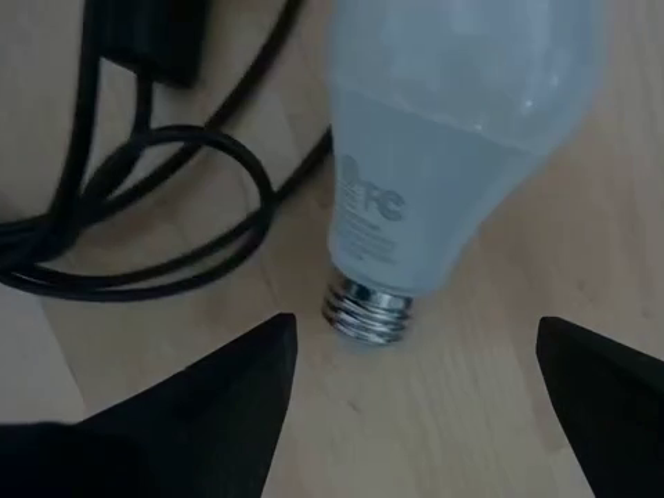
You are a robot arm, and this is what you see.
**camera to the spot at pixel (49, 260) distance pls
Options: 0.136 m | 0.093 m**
0.136 m

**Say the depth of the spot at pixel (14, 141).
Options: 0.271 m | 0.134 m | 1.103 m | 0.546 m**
0.134 m

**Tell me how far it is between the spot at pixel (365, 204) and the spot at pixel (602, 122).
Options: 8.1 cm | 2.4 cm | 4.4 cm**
8.1 cm

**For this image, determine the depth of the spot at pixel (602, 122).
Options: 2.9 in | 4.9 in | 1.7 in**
4.9 in

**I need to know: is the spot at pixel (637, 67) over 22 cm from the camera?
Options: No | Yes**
No

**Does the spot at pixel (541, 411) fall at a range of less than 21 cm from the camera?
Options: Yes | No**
Yes

